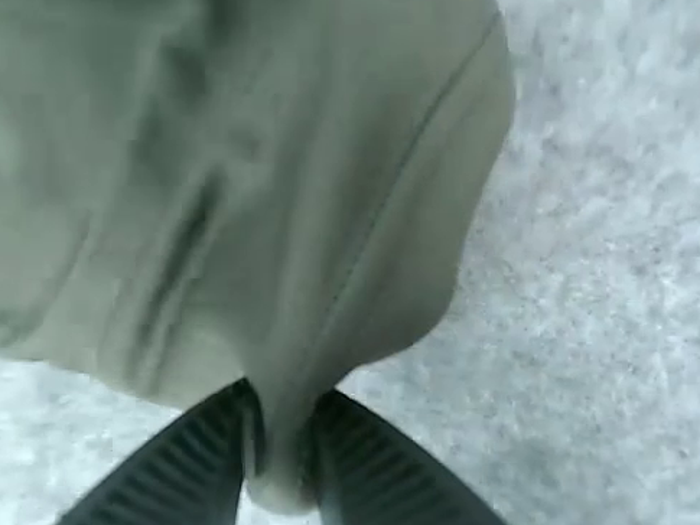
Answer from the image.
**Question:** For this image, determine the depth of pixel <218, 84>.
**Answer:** 14.8 cm.

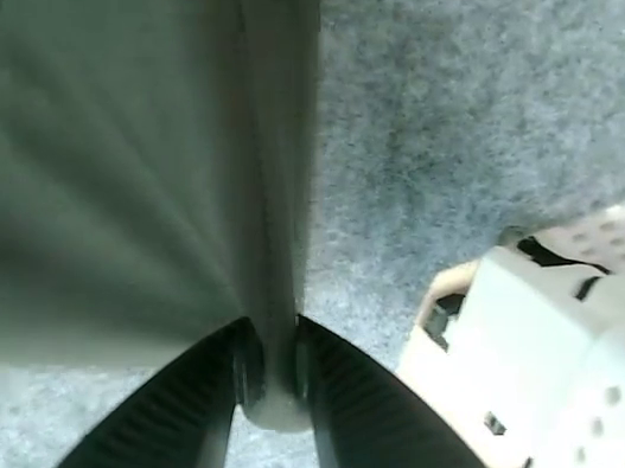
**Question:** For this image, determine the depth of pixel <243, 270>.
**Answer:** 15.8 cm.

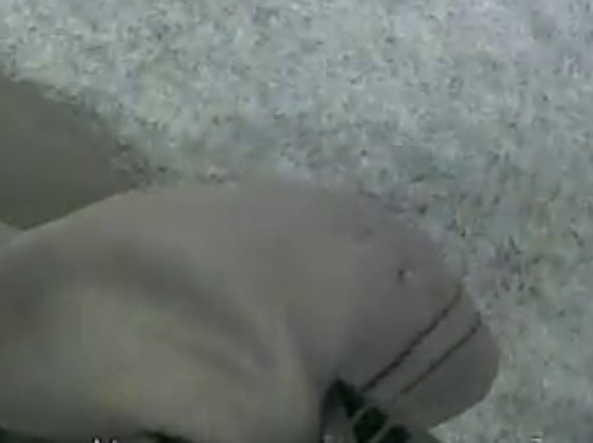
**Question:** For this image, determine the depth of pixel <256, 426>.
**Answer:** 12.0 cm.

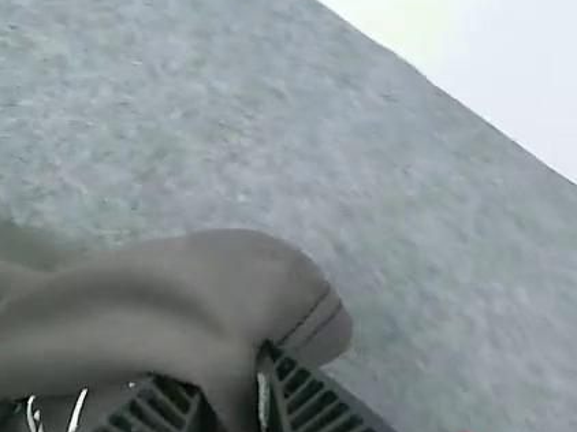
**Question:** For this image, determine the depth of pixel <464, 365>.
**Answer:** 42.8 cm.

